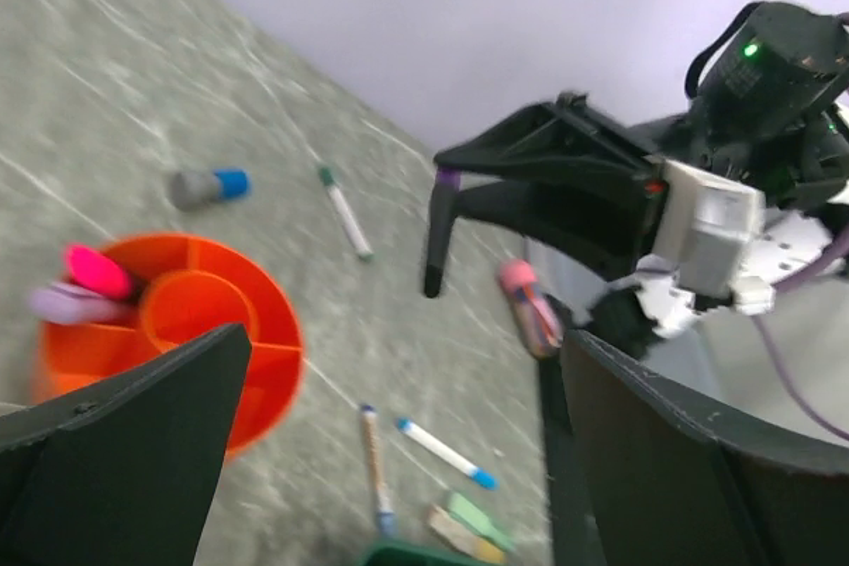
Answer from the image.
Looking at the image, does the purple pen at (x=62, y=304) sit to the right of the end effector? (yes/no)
No
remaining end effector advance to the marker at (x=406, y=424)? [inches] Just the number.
5.5
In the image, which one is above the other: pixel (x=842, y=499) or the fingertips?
The fingertips
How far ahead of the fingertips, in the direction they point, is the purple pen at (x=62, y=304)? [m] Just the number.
0.073
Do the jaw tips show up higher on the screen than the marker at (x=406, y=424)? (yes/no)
Yes
